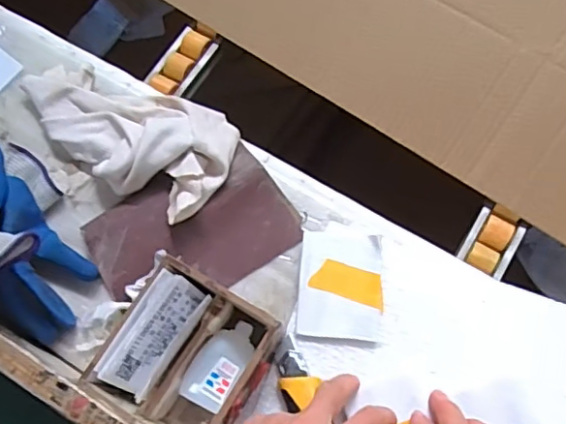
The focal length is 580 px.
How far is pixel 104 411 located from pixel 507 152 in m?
0.39

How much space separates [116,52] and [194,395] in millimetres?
866

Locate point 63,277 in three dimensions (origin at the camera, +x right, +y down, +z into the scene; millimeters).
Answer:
(-178, 53, 466)

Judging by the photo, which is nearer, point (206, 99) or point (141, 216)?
point (141, 216)

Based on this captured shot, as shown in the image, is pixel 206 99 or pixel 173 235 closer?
pixel 173 235

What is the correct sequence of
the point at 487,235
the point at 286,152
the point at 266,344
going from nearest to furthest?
1. the point at 266,344
2. the point at 487,235
3. the point at 286,152

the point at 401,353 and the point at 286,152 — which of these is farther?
the point at 286,152

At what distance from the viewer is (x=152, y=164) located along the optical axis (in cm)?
47.0

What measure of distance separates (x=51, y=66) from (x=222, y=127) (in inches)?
7.14

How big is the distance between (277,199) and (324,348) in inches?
5.06

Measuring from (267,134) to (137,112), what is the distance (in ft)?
2.01

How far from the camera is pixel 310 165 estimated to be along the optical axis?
3.650ft

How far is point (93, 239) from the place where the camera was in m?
0.47

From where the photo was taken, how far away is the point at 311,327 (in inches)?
17.31

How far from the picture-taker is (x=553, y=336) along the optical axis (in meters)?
0.41

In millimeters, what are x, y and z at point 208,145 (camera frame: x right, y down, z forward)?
(-61, -54, 472)

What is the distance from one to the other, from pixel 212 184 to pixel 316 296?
12.6cm

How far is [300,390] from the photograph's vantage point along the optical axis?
41.0 cm

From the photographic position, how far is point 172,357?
0.41 metres

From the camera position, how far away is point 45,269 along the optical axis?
1.519ft

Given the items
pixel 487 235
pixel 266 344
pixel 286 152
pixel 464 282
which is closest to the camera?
pixel 266 344

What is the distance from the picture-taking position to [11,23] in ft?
1.81

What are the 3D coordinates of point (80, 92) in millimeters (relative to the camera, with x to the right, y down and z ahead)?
(-177, -105, 503)
